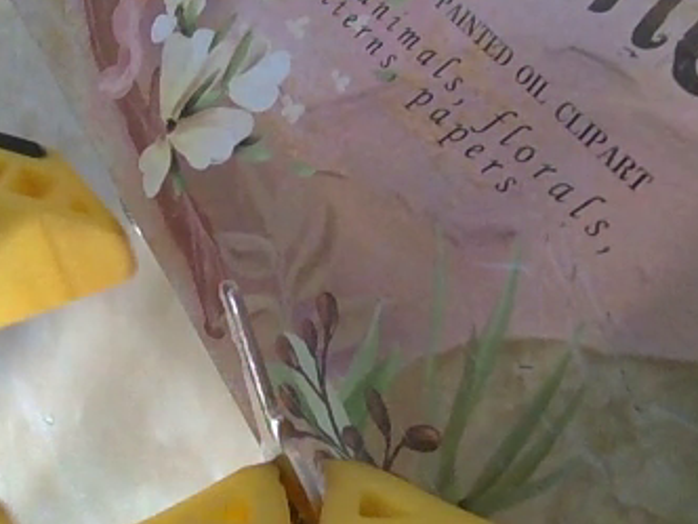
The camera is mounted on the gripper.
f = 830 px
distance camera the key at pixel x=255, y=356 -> The camera is 113 mm from the key at pixel x=255, y=356.
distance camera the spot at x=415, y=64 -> The camera is 101 mm from the spot at x=415, y=64.
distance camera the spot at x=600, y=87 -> The camera is 87 mm from the spot at x=600, y=87.
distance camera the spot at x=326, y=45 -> The camera is 111 mm from the spot at x=326, y=45.
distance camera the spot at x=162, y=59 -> The camera is 132 mm from the spot at x=162, y=59.
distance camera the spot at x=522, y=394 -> The camera is 89 mm from the spot at x=522, y=394.
